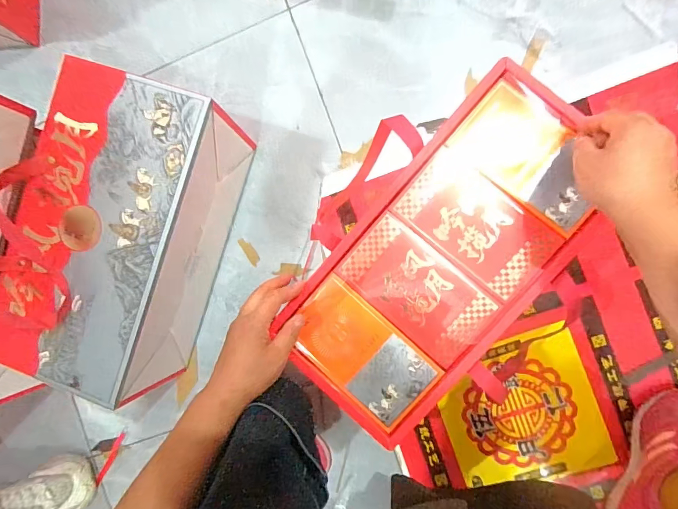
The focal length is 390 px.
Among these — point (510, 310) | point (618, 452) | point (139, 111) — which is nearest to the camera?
point (510, 310)

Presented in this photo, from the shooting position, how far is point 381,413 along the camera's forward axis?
423 millimetres

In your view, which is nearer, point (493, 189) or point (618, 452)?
point (493, 189)

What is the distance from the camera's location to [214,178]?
21.41 inches

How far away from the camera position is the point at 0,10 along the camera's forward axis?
63.7 centimetres

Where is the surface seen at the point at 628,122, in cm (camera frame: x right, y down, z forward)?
(24.8, -11.2, 35.3)

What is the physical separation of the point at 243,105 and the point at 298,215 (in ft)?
0.654

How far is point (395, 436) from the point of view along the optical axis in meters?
0.420

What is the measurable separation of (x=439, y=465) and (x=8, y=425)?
758mm

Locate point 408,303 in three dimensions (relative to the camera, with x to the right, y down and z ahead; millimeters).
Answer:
(76, 55, 435)

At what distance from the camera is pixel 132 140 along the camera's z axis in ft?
1.545

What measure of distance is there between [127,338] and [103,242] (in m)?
0.123

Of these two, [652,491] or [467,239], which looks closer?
[467,239]

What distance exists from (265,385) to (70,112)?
1.384ft

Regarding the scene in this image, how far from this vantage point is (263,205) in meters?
0.654

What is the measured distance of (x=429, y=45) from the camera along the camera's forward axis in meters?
0.649

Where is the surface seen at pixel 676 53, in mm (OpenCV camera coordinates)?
(486, -288, 602)

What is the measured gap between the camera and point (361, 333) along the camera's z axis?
1.427 feet

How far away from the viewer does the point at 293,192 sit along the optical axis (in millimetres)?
651

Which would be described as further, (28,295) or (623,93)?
(623,93)

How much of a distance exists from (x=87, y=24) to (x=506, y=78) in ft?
2.450

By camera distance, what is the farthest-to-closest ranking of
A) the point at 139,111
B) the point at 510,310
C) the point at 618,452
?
the point at 618,452, the point at 139,111, the point at 510,310

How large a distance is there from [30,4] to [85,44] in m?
0.110
